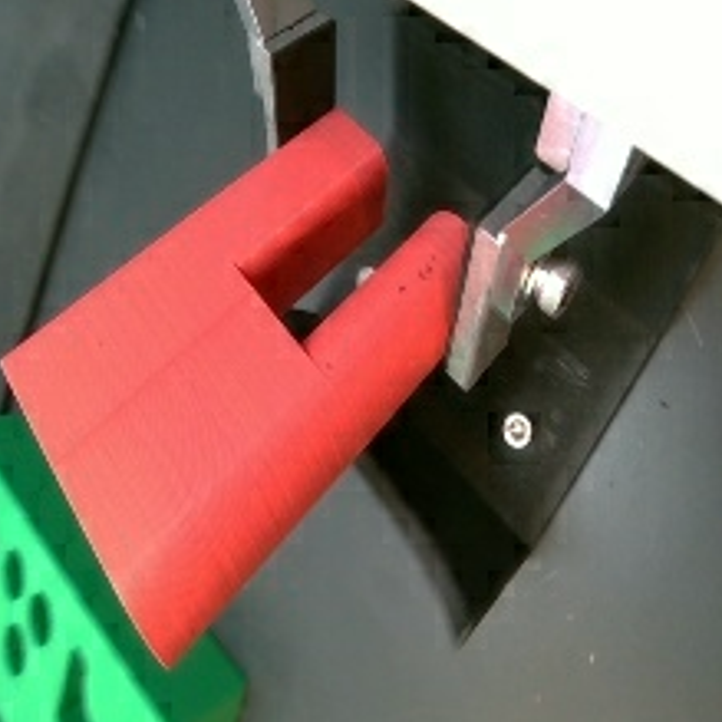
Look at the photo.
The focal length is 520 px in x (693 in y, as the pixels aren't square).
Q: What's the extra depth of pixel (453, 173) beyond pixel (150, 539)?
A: around 10.4 centimetres
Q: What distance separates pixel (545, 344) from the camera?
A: around 18.8 centimetres
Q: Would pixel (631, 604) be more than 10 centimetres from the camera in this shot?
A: yes
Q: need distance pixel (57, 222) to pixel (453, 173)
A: around 28.6 centimetres
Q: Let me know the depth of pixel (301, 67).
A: around 15.4 centimetres
